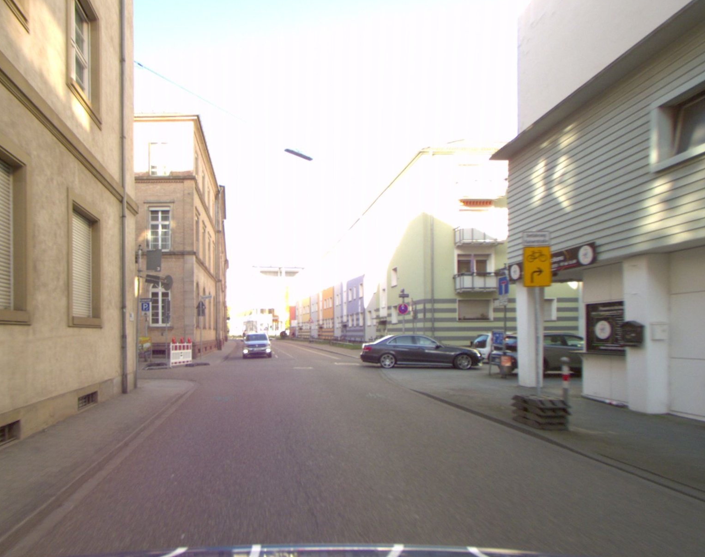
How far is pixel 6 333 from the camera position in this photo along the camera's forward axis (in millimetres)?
4493

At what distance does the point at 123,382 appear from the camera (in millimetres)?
8854

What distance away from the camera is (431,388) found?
12.5 meters

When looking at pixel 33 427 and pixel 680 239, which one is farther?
pixel 680 239

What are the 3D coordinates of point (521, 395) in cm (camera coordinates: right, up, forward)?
(410, -303, 1160)

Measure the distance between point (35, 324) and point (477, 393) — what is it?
33.8 feet

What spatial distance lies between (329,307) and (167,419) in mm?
50998

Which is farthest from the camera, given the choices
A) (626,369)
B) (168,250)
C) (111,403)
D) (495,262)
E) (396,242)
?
(396,242)

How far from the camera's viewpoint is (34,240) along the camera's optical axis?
539 centimetres

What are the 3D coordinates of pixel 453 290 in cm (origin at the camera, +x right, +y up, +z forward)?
(558, -91, 2734)

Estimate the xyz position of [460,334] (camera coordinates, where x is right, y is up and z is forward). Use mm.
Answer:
(6096, -3497, 27117)

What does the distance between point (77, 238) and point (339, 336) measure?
127 feet

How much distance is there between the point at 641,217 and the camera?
9.08 m

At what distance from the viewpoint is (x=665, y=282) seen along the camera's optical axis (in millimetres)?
9135

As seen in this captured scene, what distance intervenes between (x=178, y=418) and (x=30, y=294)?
3578 millimetres

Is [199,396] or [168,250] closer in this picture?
[199,396]

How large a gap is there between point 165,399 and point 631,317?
32.0 ft

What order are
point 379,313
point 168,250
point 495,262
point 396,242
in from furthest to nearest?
1. point 379,313
2. point 396,242
3. point 495,262
4. point 168,250

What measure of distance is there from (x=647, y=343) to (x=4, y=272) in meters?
10.7

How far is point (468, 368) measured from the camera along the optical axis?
19039mm

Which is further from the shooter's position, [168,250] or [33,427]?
[168,250]

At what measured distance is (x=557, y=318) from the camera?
94.1 ft

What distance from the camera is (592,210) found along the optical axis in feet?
33.5
